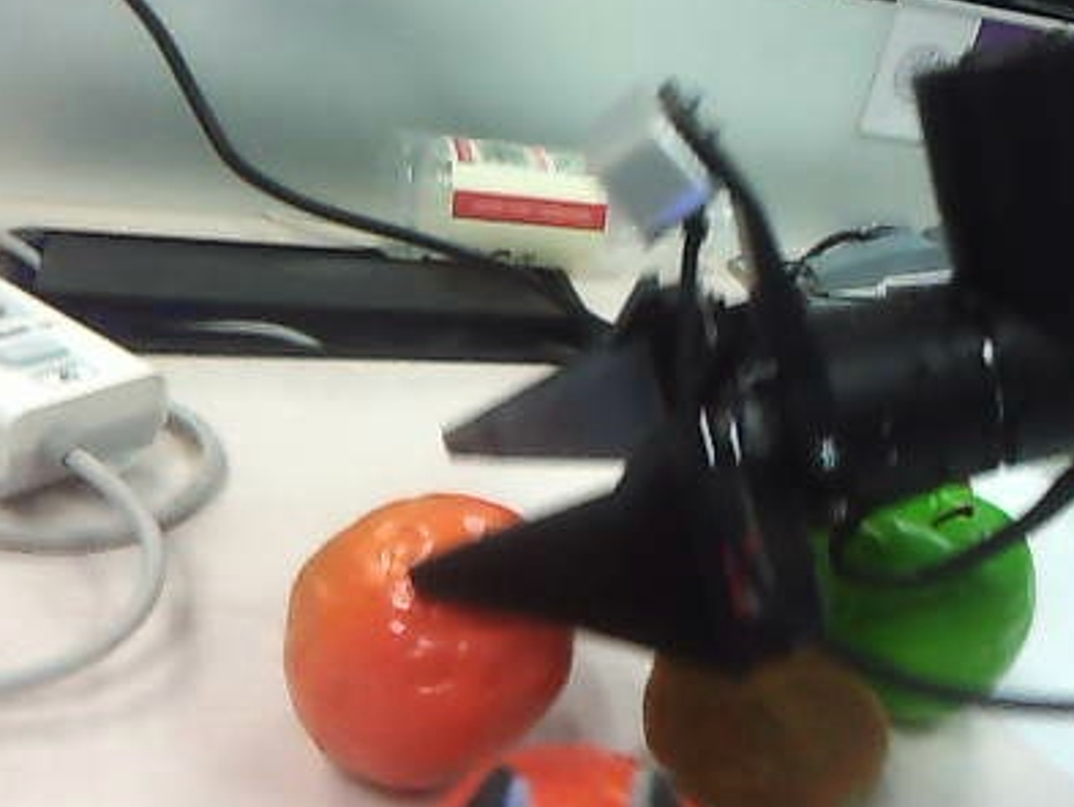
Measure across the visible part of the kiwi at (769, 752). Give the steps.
Actual span: about 6.4 cm
Opposite edges: (656, 755), (885, 750)
Span in the image = sqrt((885 - 656)^2 + (755 - 750)^2) = 229 px
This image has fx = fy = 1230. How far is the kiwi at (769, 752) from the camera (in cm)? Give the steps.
Depth = focal length * actual span / span in the image = 1230 * 6.4 / 229 = 34.4 cm
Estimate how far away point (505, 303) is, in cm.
60.1
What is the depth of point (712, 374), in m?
0.331
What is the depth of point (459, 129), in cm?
66.6
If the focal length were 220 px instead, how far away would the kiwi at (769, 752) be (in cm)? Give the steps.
Depth = focal length * actual span / span in the image = 220 * 6.4 / 229 = 6.1 cm
